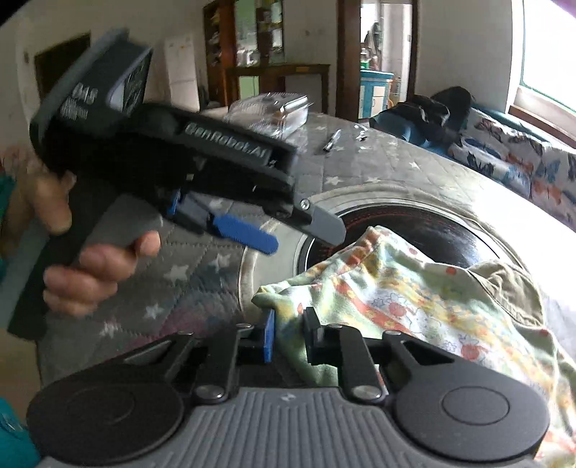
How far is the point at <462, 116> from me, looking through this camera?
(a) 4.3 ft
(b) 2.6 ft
(a)
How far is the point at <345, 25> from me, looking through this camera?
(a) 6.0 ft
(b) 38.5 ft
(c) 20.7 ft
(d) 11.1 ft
(a)
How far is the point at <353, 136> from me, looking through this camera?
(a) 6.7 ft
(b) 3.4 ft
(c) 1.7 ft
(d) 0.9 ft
(c)
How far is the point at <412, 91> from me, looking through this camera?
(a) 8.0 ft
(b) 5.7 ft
(b)
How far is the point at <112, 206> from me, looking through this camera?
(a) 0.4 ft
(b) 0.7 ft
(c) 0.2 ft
(a)
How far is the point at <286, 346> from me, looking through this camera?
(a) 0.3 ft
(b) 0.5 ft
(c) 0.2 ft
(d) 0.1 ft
(b)
